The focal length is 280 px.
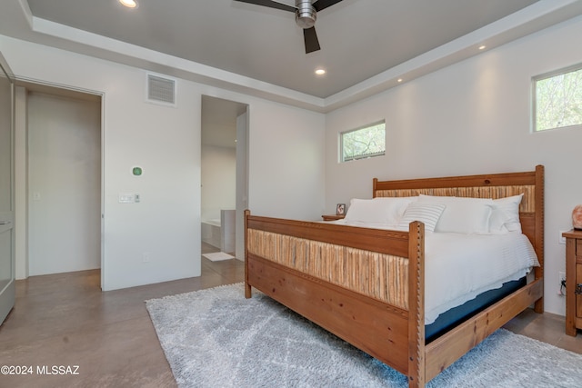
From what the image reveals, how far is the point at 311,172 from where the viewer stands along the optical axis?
5.03 m

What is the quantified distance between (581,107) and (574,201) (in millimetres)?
837

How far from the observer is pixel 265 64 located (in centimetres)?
358

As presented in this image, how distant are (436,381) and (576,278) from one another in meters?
1.56

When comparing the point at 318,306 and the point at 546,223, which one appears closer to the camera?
the point at 318,306

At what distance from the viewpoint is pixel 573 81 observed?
2.51 m

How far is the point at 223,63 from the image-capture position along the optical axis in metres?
3.56

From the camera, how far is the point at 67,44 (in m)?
2.90

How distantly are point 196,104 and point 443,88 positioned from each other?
3.21 m

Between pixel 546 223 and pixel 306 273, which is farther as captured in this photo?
pixel 546 223

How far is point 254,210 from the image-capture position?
4.36 metres

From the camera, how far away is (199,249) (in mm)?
3852

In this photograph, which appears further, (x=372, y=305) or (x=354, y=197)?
(x=354, y=197)

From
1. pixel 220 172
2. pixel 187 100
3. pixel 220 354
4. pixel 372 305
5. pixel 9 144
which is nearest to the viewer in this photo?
pixel 372 305

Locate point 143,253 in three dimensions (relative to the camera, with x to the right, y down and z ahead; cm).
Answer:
(-185, 75, 346)

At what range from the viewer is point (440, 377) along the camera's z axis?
163 cm

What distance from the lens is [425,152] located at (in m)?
3.59

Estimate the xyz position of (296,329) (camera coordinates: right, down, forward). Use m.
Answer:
(0.04, 1.09, 2.22)

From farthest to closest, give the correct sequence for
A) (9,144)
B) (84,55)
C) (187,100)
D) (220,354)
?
(187,100)
(84,55)
(9,144)
(220,354)

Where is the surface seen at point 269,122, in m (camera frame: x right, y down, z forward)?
(-0.35, -1.18, 4.54)

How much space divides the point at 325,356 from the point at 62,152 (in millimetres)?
4536

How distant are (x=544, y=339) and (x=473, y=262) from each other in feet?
3.57

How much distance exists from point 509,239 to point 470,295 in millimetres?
903
